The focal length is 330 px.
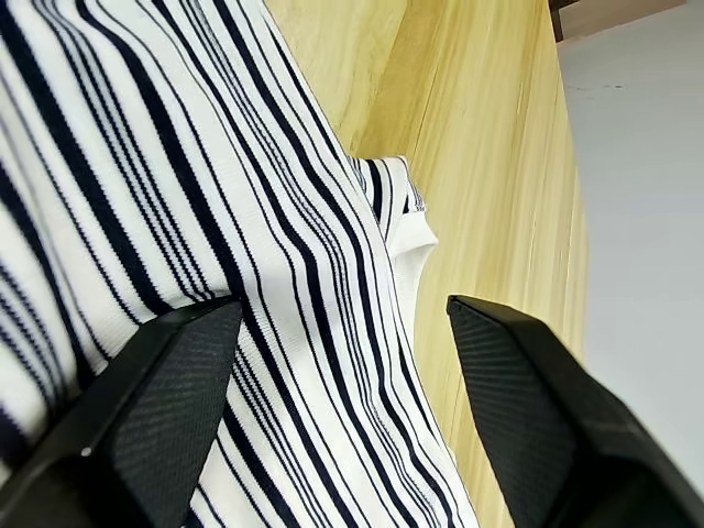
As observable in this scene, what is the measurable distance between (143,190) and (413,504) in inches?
6.74

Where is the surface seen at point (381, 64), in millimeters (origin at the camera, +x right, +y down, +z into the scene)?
(14, -104, 158)

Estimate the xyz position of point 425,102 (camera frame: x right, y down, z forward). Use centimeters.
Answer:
(4.2, -10.2, 18.9)

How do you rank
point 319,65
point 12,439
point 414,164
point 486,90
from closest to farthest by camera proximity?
point 12,439, point 319,65, point 414,164, point 486,90

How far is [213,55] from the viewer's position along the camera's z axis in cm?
9.3

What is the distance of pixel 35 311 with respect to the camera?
6.1cm

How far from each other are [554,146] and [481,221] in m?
0.312

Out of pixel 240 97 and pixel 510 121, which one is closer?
pixel 240 97

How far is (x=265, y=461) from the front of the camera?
0.102m

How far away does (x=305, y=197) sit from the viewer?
0.112 metres

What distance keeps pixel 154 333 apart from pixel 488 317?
74 millimetres

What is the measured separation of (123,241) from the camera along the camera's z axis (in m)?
0.075

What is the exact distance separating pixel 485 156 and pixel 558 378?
0.800ft

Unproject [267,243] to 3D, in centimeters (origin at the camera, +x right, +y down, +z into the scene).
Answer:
(-2.5, -1.2, 10.0)

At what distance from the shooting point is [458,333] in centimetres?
9.9

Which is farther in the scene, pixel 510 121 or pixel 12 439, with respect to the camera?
pixel 510 121

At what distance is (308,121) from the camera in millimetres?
117

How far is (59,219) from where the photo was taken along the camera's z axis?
66 mm

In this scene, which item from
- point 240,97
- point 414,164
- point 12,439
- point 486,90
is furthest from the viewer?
point 486,90

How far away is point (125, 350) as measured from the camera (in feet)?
0.219

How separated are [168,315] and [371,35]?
0.151m

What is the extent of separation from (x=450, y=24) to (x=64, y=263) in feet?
0.835
